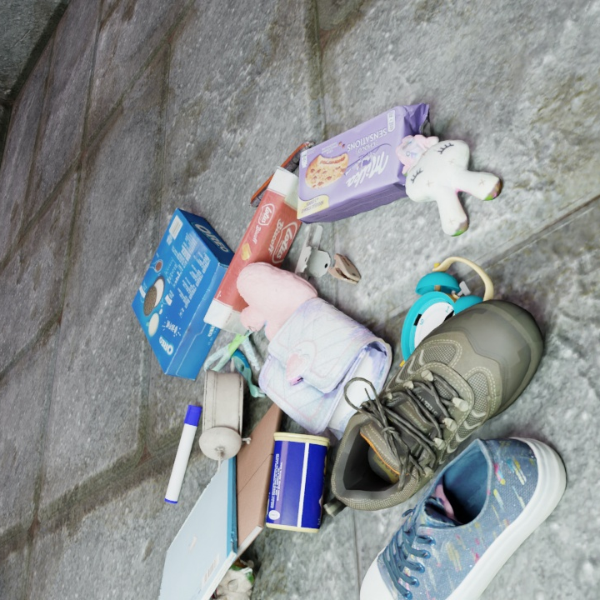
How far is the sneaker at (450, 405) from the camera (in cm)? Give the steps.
Edge pixels: (332, 496), (530, 314)
True size across the view ≈ 22.5 cm
Size in the image = √((530 - 332)² + (496 - 314)²) = 269 px
Focal length ≈ 760 px
Depth = focal length × true size / size in the image = 760 × 22.5 / 269 = 63.6 cm
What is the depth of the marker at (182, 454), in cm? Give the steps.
Edge pixels: (195, 405), (171, 503)
True size across the view ≈ 14.8 cm
Size in the image = √((195 - 171)² + (503 - 405)²) = 101 px
Depth = focal length × true size / size in the image = 760 × 14.8 / 101 = 111.4 cm
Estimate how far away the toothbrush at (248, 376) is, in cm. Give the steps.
Edge pixels: (233, 351), (262, 397)
True size across the view ≈ 7.3 cm
Size in the image = √((262 - 233)² + (397 - 351)²) = 54 px
Depth = focal length × true size / size in the image = 760 × 7.3 / 54 = 102.7 cm
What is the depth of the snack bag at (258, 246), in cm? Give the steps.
Edge pixels: (297, 176), (223, 330)
True size across the view ≈ 22.5 cm
Size in the image = √((297 - 223)² + (330 - 176)²) = 171 px
Depth = focal length × true size / size in the image = 760 × 22.5 / 171 = 100.0 cm
